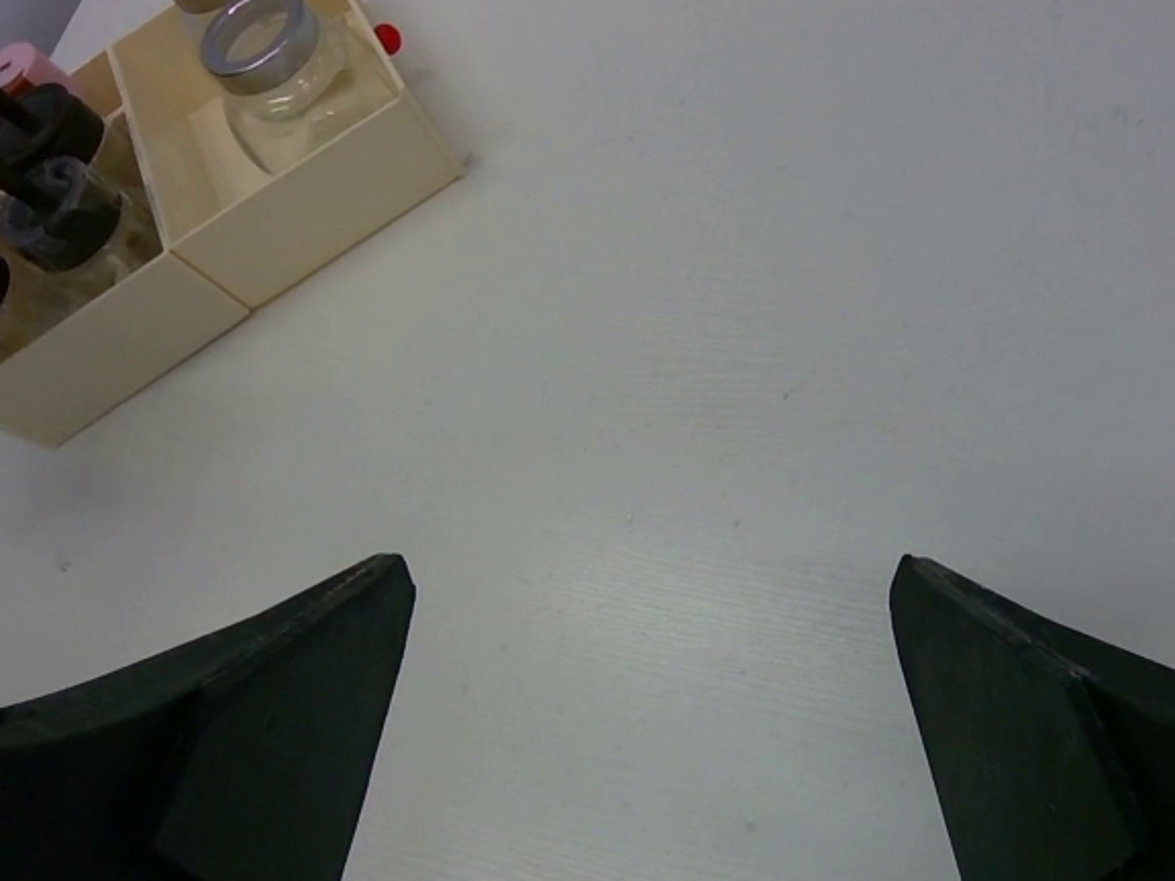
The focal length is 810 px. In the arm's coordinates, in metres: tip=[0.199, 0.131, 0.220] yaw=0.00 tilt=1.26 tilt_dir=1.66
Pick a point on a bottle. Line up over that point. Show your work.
Bottle: at (300, 76)
Where the gripper would land: (791, 694)
Error right in the picture ≈ -0.242 m
Error up in the picture ≈ 0.335 m
Picture right, in the arm's axes = (cos(yaw), sin(yaw)) = (cos(0.00), sin(0.00)) = (1.000, 0.000)
Picture up, in the arm's axes = (-sin(yaw), cos(yaw)) = (0.000, 1.000)
Move = error right × picture right + error up × picture up = -0.242 × (1.000, 0.000) + 0.335 × (0.000, 1.000) = (-0.242, 0.335) m
Target = tip + move = (0.199, 0.131) + (-0.242, 0.335) = (-0.043, 0.466) m
Distance to move = √((-0.242)² + 0.335²) = 0.413 m
Already lined up (within 0.02 m)? 0.413 ≥ 0.02, so no
